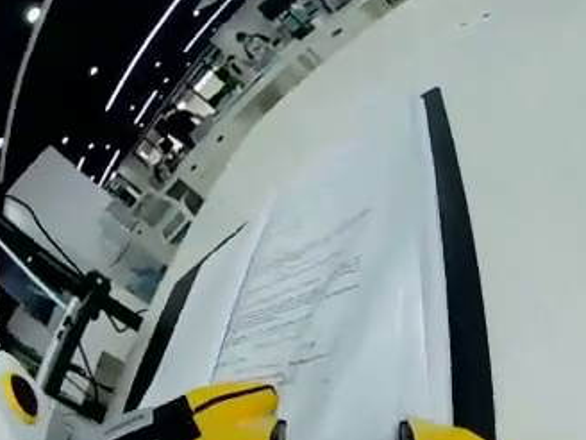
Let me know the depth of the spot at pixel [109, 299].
Maybe 67.8 centimetres.
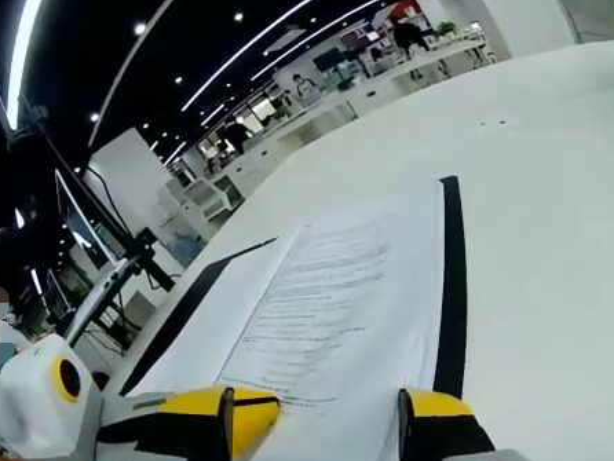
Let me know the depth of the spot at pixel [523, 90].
Maybe 37.8 centimetres.
